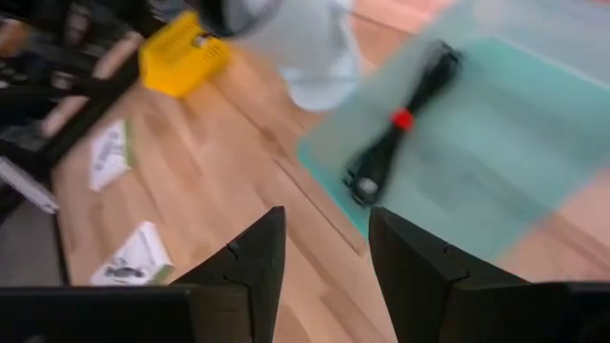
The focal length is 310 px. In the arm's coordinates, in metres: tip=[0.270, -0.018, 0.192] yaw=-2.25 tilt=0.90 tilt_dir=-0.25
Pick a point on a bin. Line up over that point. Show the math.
Bin: at (496, 162)
Where the gripper would land: (424, 277)
Gap right in the image ≈ 0.077 m
Gap up in the image ≈ 0.097 m
Image right, in the arm's axes = (cos(yaw), sin(yaw)) = (cos(-2.25), sin(-2.25)) = (-0.628, -0.778)
Image up, in the arm's axes = (-sin(yaw), cos(yaw)) = (0.778, -0.628)
Move = gap right × image right + gap up × image up = 0.077 × (-0.628, -0.778) + 0.097 × (0.778, -0.628) = (0.027, -0.121) m
Goal = tip + move = (0.270, -0.018) + (0.027, -0.121) = (0.297, -0.139) m
Length of the move = √(0.027² + (-0.121)²) = 0.124 m
Lined up already (within 0.02 m)? 0.124 ≥ 0.02, so no
